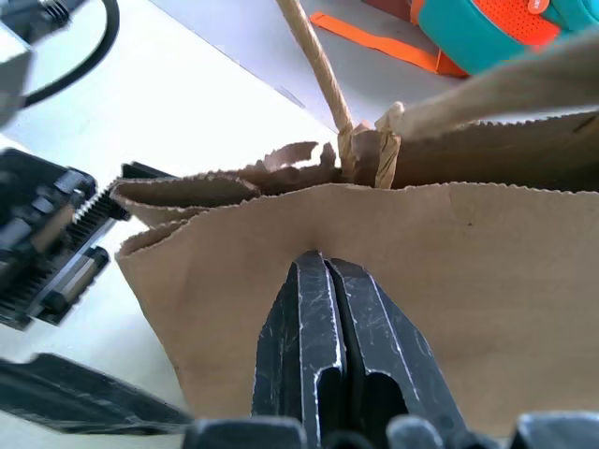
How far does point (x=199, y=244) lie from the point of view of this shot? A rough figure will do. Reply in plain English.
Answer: In this image, the depth of point (x=199, y=244) is roughly 10 cm.
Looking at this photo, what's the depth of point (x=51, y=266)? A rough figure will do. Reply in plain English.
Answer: The range from the camera to point (x=51, y=266) is 13 cm.
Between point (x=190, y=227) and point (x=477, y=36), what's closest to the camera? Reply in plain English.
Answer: Between point (x=477, y=36) and point (x=190, y=227), the nearer to the camera turns out to be point (x=190, y=227).
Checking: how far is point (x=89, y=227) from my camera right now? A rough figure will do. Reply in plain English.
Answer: From the viewpoint of this photo, point (x=89, y=227) is 14 cm away.
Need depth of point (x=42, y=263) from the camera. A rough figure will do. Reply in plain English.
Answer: Relative to the camera, point (x=42, y=263) sits at a depth of 13 cm.
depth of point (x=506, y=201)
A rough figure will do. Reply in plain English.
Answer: Point (x=506, y=201) appears at a camera distance of 10 cm.
